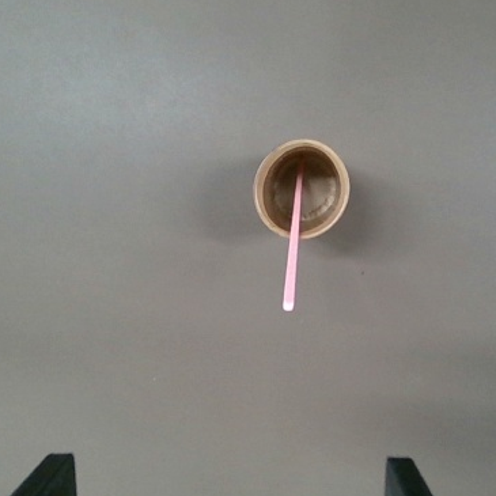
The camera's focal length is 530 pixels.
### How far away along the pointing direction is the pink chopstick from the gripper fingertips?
35.0 centimeters

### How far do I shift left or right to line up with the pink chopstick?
right 4.1 centimeters

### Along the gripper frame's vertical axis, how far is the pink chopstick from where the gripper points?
up 11.1 centimeters

